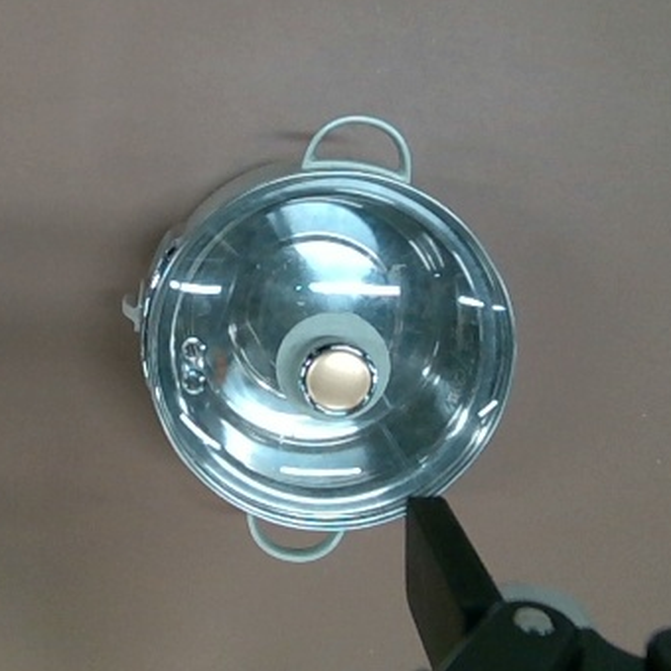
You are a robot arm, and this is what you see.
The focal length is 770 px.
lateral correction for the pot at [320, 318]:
Right
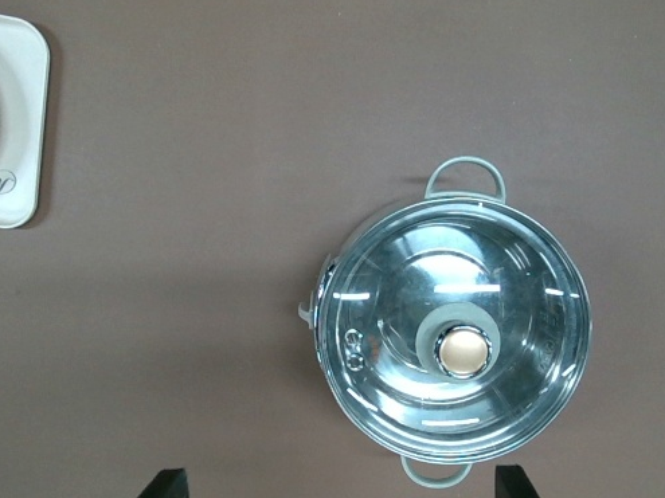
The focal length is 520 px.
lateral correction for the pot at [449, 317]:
Right
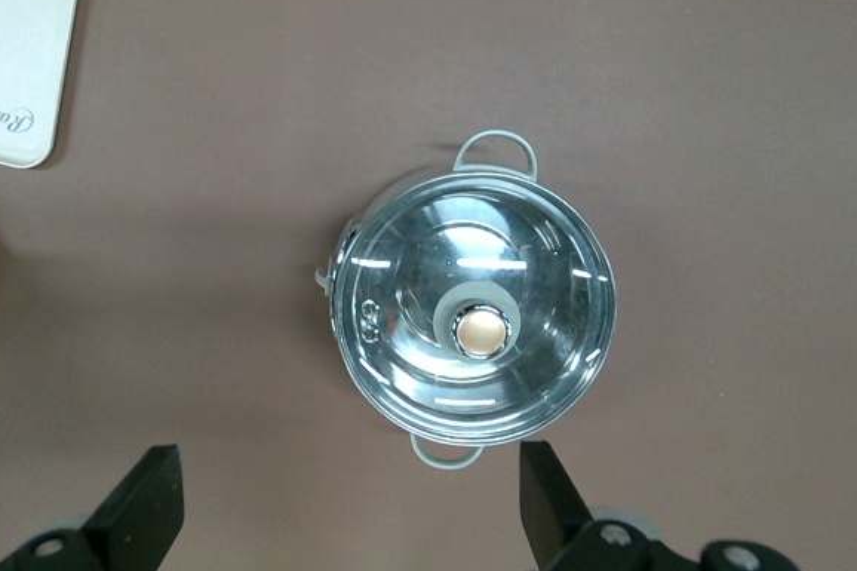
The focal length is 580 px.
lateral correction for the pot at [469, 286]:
Right
